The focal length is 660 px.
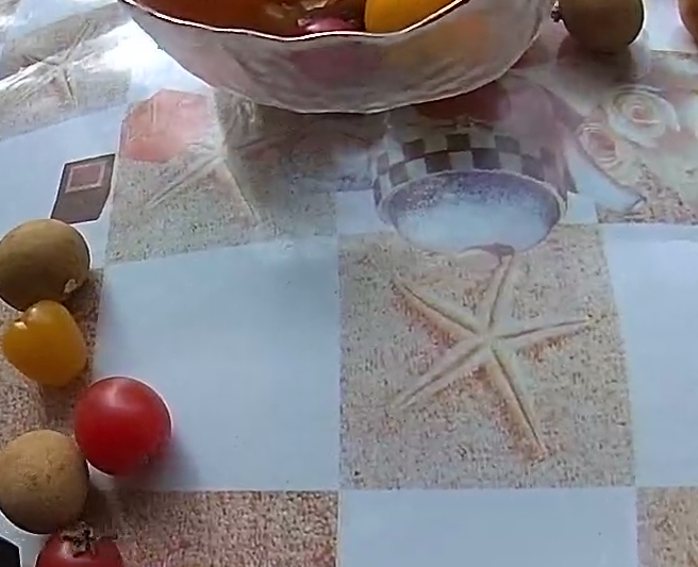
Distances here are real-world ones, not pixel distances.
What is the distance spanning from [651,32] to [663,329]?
10.4 cm

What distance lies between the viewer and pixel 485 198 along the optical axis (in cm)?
16.5

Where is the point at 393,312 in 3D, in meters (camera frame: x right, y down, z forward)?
(0.010, 0.006, 0.155)

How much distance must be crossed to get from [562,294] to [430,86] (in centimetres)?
5.7

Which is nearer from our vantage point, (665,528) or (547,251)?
(665,528)

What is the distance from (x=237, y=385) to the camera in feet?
0.50

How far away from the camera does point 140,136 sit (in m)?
0.20

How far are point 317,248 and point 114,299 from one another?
0.187 ft

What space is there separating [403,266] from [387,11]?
0.07 m

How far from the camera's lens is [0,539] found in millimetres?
131

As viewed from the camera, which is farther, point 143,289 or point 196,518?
point 143,289

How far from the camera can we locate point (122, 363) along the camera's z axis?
0.16 metres

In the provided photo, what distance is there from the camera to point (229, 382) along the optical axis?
15.3cm

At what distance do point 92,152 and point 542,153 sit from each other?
135 mm

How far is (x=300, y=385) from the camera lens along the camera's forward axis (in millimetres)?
150

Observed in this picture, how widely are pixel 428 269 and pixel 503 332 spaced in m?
0.02

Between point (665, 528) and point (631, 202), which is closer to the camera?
point (665, 528)

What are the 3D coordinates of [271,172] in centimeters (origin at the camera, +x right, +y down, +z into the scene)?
(-2.0, -3.1, 18.0)

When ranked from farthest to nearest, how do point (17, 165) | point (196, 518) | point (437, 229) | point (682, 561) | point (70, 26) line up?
1. point (70, 26)
2. point (17, 165)
3. point (437, 229)
4. point (196, 518)
5. point (682, 561)

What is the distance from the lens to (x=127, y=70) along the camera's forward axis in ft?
0.70

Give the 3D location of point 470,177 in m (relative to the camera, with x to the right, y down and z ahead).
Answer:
(0.032, -0.029, 0.168)

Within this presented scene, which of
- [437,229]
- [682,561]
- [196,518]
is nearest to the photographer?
[682,561]

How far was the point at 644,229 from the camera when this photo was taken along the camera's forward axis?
15.4 cm
